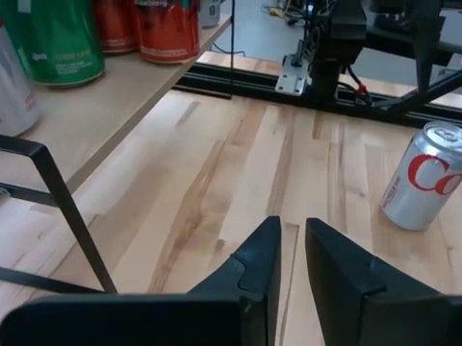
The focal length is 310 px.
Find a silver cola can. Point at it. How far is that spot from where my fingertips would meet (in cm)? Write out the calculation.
Where the fingertips would meet: pixel (294, 230), depth ≈ 11.0 cm
Silver cola can: pixel (428, 178), depth ≈ 33.0 cm
Ahead = object depth - fingertip depth = 33.0 - 11.0 = 22.0 cm
Right of the fingertips ≈ 16.3 cm
Down from the fingertips ≈ -1.7 cm
Distance = √(ahead² + right² + down²) = √(22.0² + 16.3² + (-1.7)²) = 27.4 cm
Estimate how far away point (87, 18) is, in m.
0.257
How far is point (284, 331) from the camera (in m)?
0.281
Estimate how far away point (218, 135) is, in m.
0.492
